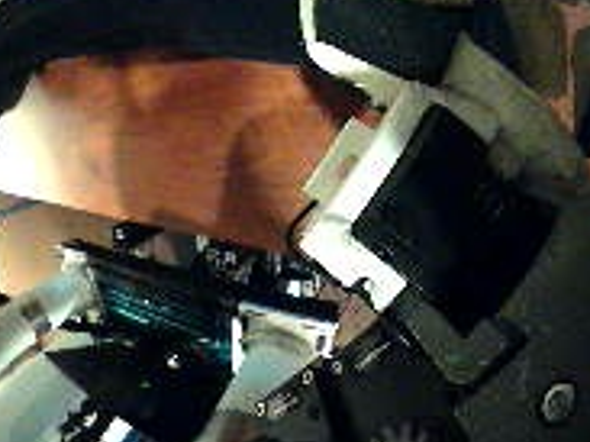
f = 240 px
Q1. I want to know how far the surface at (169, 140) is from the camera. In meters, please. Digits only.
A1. 0.203

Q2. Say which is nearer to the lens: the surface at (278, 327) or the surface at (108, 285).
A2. surface at (278, 327)

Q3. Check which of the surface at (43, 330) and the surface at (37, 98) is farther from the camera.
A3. surface at (43, 330)

